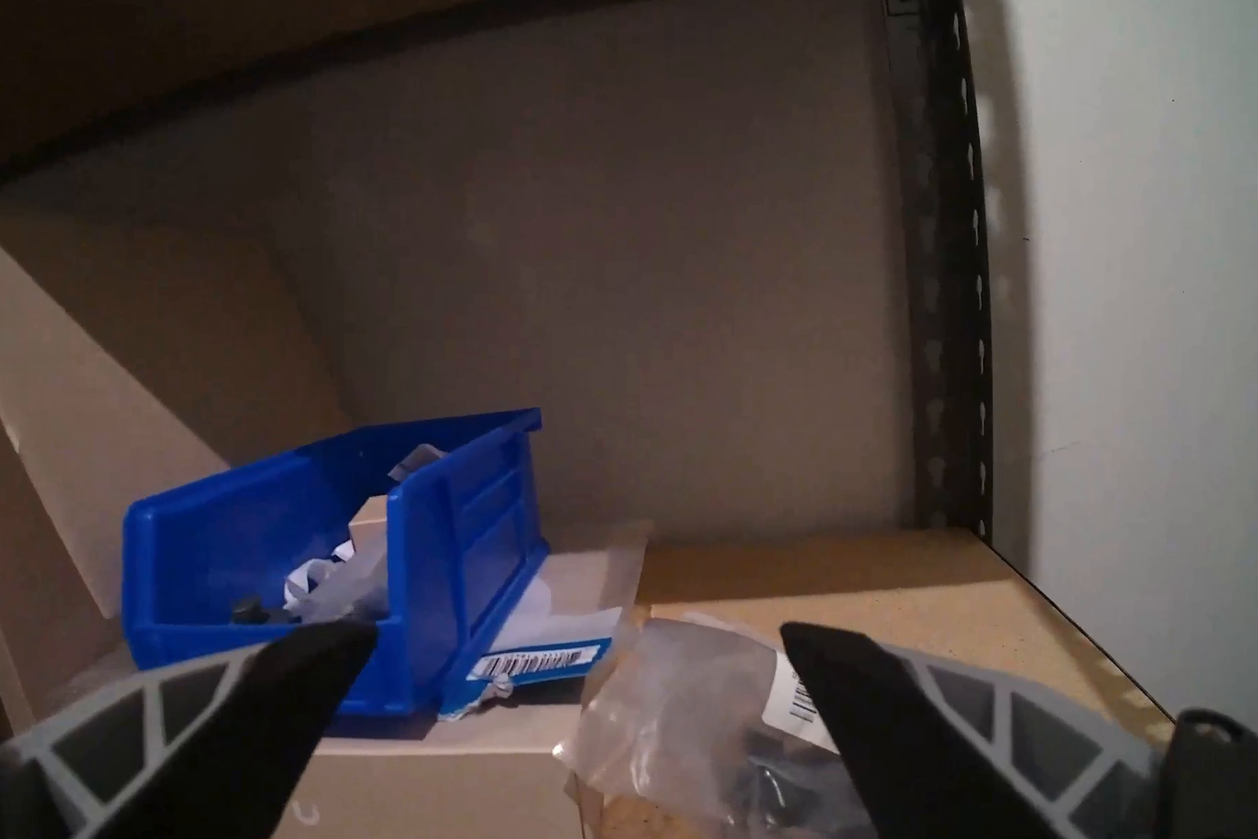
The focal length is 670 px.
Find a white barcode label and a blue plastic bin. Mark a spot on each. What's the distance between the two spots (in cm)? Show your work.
White barcode label: pixel (581, 653), depth ≈ 23.0 cm
Blue plastic bin: pixel (206, 543), depth ≈ 23.8 cm
Gap in the image plane ≈ 14.3 cm
Depth gap = 23.8 - 23.0 = 0.8 cm
Straight-line distance = √(gap in the image plane² + depth gap²) = √(14.3² + 0.8²) = 14.3 cm
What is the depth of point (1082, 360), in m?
0.41
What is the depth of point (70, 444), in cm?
23.9
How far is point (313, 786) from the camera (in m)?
0.20
